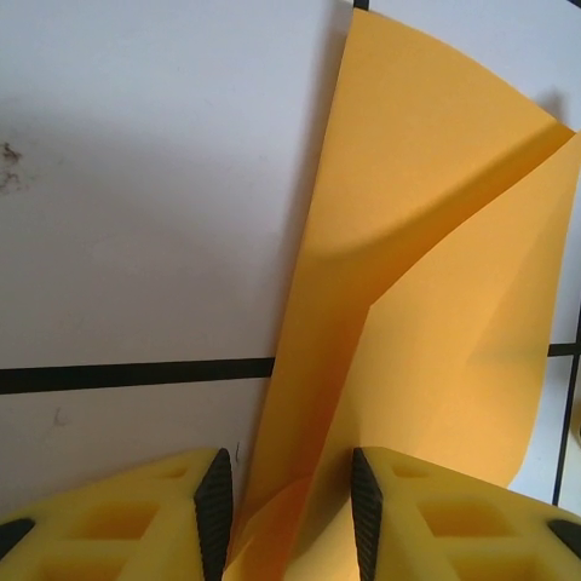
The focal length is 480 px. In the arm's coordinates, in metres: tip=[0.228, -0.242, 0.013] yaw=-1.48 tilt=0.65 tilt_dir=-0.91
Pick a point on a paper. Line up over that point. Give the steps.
Paper: at (419, 320)
Going straight down, the gripper lands at: (280, 460)
Gap right in the picture ~ 0.034 m
Gap up in the picture ~ 0.026 m
Picture right, in the arm's axes = (cos(yaw), sin(yaw)) = (cos(-1.48), sin(-1.48)) = (0.091, -0.996)
Picture up, in the arm's axes = (-sin(yaw), cos(yaw)) = (0.996, 0.091)
Move = gap right * picture right + gap up * picture up = 0.034 * (0.091, -0.996) + 0.026 * (0.996, 0.091) = (0.029, -0.031) m
Goal = tip + move = (0.228, -0.242) + (0.029, -0.031) = (0.257, -0.273) m
Distance to move = sqrt(0.029**2 + (-0.031)**2) = 0.042 m
Lined up already (within 0.02 m)? 0.042 >= 0.02, so no
